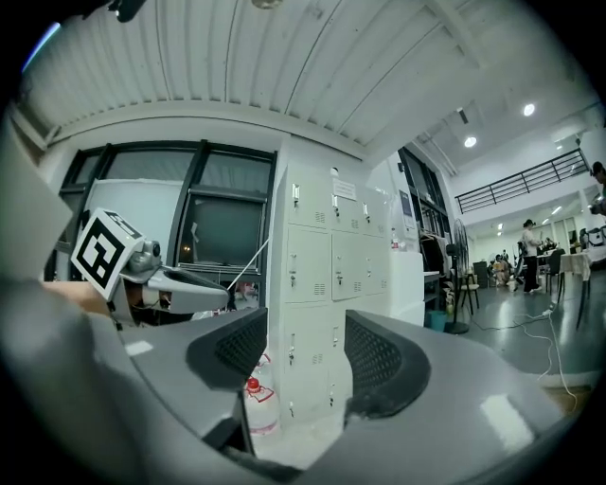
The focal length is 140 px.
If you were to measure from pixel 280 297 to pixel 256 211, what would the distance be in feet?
3.750

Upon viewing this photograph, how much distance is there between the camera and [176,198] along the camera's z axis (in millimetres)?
1236

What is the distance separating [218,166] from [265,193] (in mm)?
766

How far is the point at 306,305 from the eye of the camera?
776 millimetres

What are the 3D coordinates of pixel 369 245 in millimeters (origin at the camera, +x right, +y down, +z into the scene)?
(499, 40, 1043)

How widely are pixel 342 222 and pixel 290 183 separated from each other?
0.443 m

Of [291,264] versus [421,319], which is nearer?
[291,264]

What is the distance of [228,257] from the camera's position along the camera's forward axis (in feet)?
4.726

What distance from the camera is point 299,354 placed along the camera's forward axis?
2.305 feet

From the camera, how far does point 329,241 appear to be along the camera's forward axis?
35.91 inches

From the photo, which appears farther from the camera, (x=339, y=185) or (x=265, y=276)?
(x=265, y=276)

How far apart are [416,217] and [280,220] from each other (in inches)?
139.37

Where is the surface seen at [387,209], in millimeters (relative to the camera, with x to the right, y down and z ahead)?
(805, -299, 1261)

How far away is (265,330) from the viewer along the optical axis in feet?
0.307

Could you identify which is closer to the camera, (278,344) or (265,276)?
(278,344)

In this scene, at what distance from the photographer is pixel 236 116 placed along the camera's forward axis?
1241 mm

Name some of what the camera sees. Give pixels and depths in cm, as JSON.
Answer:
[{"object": "lockers", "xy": [322, 275], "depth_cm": 85.0}]

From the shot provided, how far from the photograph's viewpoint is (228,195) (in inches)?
55.19
